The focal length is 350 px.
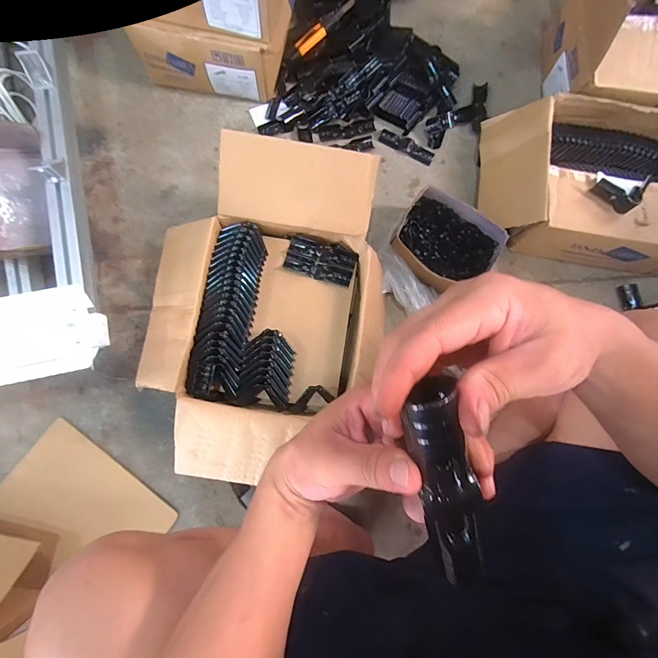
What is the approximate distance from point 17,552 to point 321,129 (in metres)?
0.996

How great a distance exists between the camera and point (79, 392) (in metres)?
0.684

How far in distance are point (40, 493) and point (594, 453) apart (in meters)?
0.870

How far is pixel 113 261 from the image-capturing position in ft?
2.436

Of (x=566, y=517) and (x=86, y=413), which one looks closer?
(x=566, y=517)

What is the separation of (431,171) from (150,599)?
86.1 centimetres

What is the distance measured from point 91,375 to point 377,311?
0.573 m

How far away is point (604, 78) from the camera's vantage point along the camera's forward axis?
0.710 metres

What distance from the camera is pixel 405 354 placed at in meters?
0.180

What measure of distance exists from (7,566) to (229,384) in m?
0.457

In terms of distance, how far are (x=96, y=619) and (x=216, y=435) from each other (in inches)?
12.21

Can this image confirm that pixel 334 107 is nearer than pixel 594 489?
No

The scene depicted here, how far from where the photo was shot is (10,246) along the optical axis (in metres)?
0.676

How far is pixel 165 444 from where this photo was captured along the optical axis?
68.2cm

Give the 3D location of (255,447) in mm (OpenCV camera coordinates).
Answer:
(-117, 190, 566)

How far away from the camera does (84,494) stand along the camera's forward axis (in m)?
0.656

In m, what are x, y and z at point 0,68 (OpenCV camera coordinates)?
(-0.733, -0.580, 0.786)

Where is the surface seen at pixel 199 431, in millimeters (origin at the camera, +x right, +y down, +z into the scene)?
(-211, 167, 573)

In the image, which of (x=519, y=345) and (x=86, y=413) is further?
(x=86, y=413)

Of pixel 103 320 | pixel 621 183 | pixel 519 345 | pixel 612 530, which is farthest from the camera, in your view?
pixel 621 183

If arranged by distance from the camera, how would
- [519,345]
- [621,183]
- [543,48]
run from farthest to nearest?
1. [543,48]
2. [621,183]
3. [519,345]

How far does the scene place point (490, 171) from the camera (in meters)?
0.751

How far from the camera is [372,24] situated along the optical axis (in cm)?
82.7
